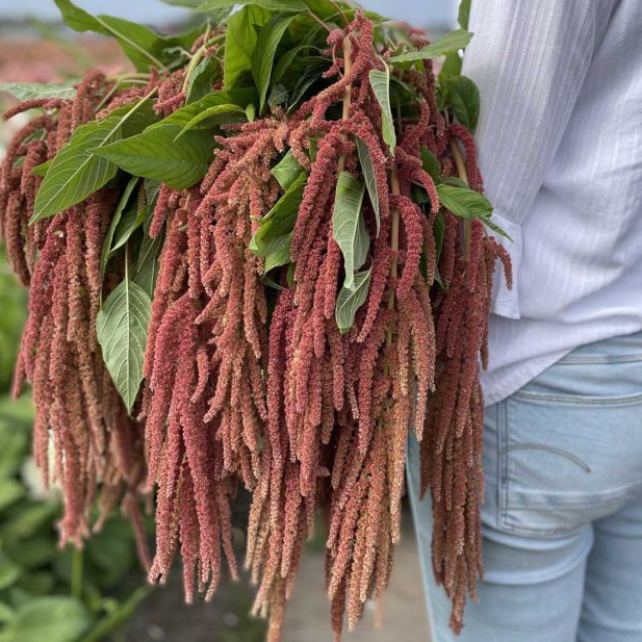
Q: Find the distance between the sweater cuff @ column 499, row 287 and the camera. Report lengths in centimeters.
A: Its depth is about 92.3 cm.
